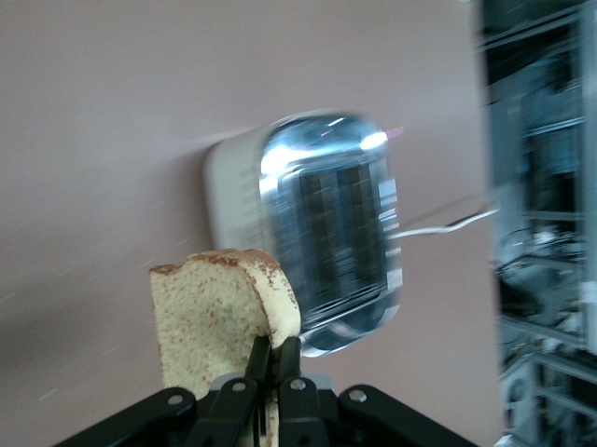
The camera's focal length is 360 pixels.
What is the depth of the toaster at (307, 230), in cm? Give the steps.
Physical span ≈ 24.2 cm
Edges: (287, 118), (329, 352)
Span in the image = √((329 - 287)² + (352 - 118)²) = 238 px
Distance from the camera = focal length × physical span / span in the image = 360 × 24.2 / 238 = 36.6 cm
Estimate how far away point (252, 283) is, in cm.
15.5
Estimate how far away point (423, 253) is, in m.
0.709
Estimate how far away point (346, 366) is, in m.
0.629
